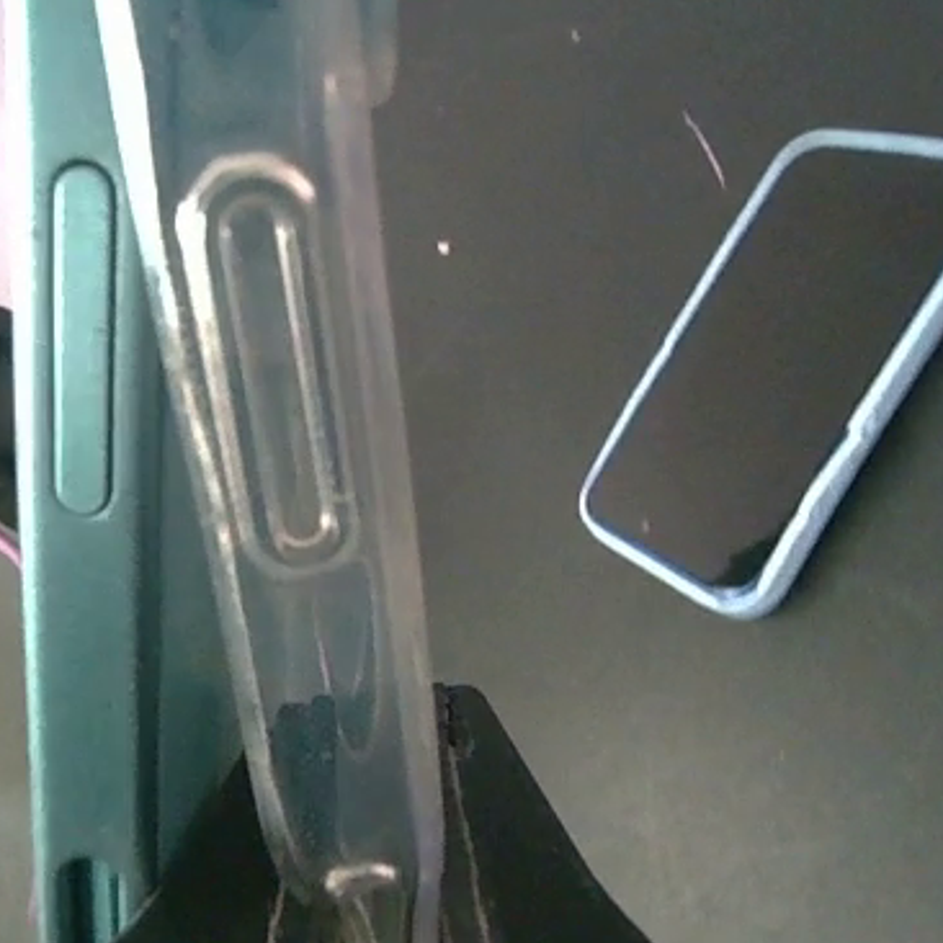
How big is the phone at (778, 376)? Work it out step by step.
Physical size ≈ 15.5 cm
Edges: (658, 575), (925, 137)
Size in the image = √((925 − 658)² + (575 − 137)²) = 513 px
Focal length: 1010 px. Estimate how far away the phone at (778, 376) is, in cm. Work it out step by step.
Depth = focal length × physical size ÷ size in the image = 1010 × 15.5 ÷ 513 = 30.5 cm
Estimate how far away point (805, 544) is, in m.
0.281
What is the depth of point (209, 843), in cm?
6.4
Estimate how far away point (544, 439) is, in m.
0.378
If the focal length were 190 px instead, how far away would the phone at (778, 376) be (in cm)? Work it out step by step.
Depth = focal length × physical size ÷ size in the image = 190 × 15.5 ÷ 513 = 5.7 cm
